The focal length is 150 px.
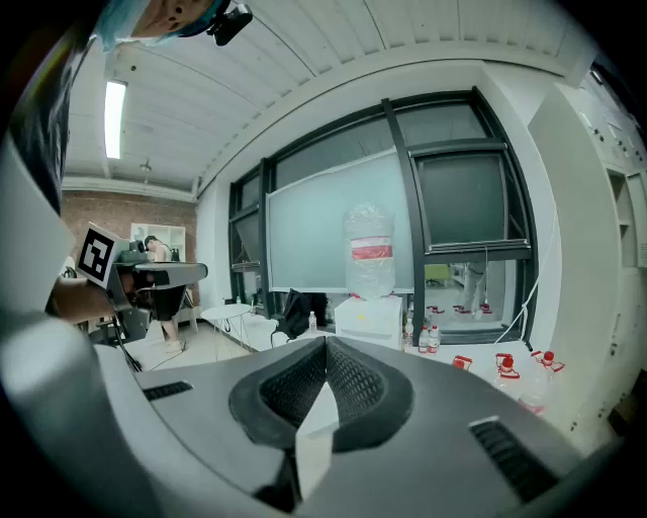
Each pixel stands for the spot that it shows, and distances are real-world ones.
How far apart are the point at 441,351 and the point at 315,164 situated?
2.210 meters

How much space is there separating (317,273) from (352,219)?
99.1cm

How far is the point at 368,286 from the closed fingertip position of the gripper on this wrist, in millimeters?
643

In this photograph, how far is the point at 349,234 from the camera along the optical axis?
73.8 cm

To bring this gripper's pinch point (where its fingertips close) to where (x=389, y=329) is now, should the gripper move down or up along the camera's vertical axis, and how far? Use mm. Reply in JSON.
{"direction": "down", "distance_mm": 258}

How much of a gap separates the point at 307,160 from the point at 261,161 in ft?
2.745

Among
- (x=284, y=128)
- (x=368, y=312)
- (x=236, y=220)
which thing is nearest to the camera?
(x=368, y=312)

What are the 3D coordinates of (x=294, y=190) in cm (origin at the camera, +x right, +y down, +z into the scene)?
(-39.9, -85.0, 176.0)

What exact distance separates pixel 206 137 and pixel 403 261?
3147mm

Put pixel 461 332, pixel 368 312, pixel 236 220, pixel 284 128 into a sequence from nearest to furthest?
pixel 368 312 → pixel 461 332 → pixel 284 128 → pixel 236 220

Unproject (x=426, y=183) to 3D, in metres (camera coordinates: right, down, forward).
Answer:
(0.812, -0.624, 1.043)

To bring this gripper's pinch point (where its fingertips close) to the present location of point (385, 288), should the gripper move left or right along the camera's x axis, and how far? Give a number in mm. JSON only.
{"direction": "right", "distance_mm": 292}

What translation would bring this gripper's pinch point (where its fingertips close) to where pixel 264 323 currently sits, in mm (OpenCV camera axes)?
(-785, 752, 1655)

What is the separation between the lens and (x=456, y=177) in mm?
925

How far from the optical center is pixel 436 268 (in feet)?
3.583

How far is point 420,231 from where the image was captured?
102.8cm

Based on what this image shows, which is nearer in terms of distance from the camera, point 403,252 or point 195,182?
point 403,252

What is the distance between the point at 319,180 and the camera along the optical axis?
1.577 metres

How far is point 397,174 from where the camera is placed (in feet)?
3.815

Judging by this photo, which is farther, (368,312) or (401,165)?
(401,165)

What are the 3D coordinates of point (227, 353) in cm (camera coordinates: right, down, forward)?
(-126.5, 120.1, 155.8)

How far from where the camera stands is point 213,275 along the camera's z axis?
2.193 meters

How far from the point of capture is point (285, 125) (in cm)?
148.4

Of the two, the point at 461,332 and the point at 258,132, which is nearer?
the point at 461,332

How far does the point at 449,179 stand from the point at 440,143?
1.041 ft

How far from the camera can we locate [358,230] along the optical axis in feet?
2.308

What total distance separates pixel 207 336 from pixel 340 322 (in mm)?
2551
